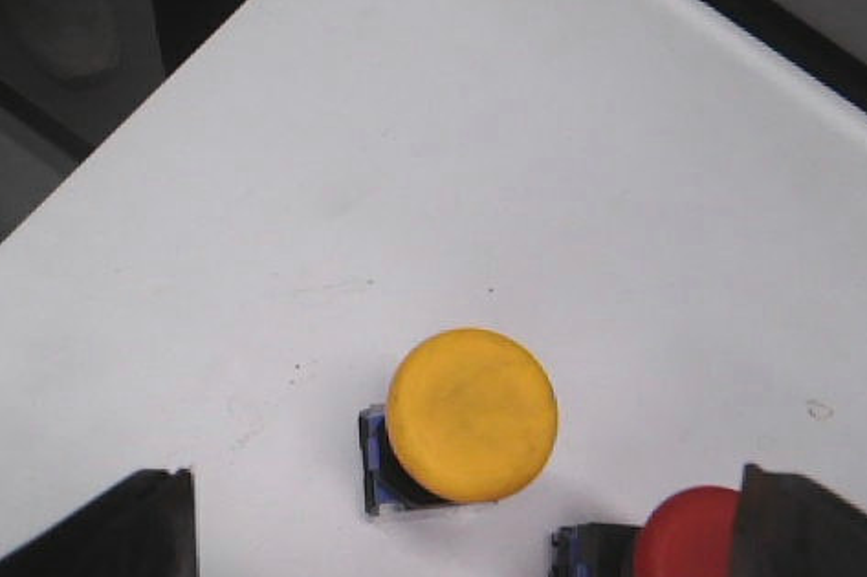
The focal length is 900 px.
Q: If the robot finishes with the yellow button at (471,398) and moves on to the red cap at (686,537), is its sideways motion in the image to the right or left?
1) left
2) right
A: 2) right
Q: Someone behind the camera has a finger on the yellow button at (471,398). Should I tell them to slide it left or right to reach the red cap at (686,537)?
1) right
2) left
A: 1) right
